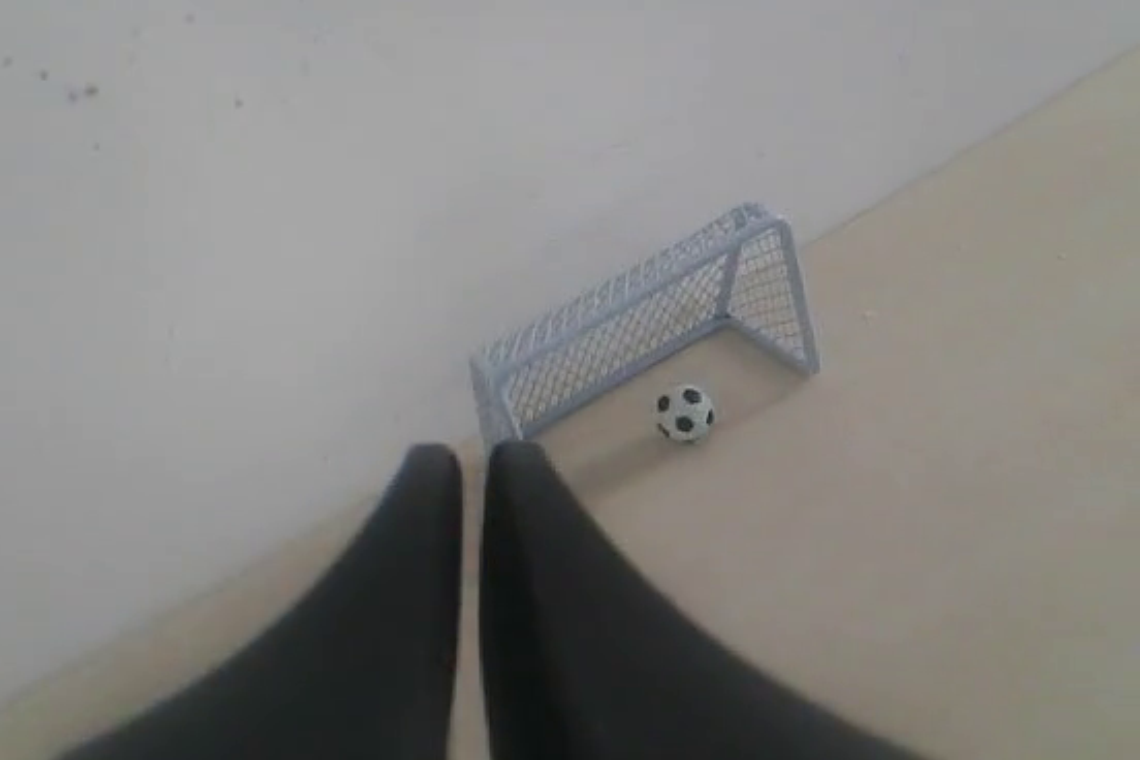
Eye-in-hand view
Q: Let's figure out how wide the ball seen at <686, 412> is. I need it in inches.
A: 1.5 inches
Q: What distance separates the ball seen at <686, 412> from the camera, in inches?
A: 25.6 inches
